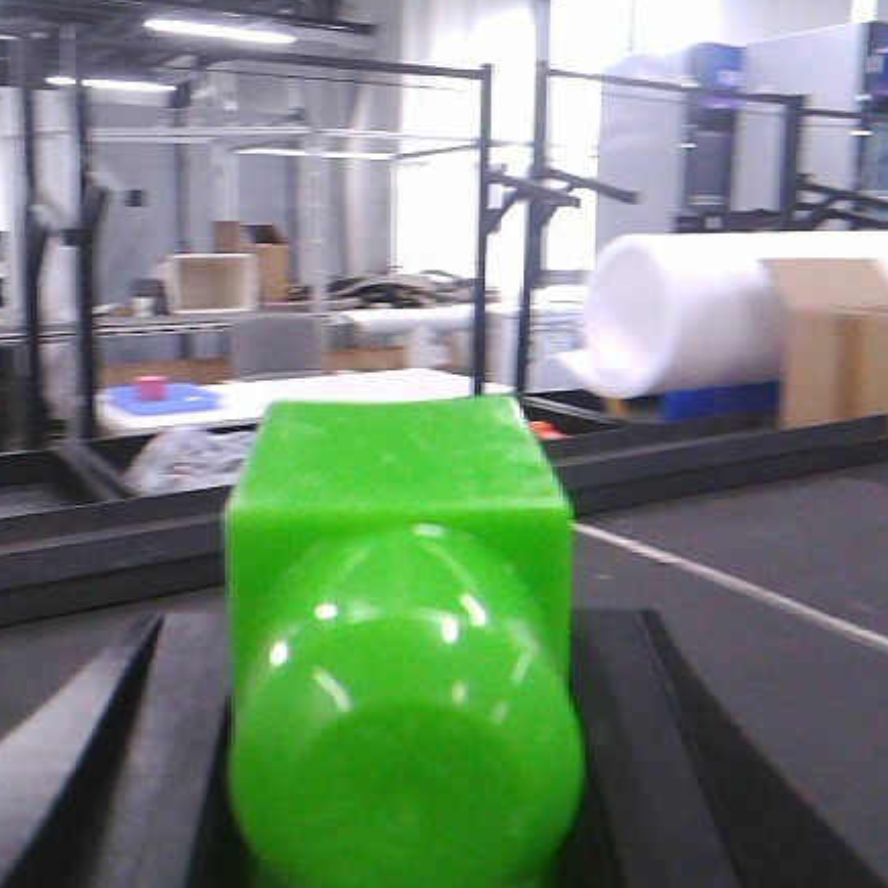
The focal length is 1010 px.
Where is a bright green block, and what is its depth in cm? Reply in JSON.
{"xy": [397, 539], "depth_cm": 9.8}
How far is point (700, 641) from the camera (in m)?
1.008
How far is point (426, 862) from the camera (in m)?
0.085
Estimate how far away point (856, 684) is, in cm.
91.8
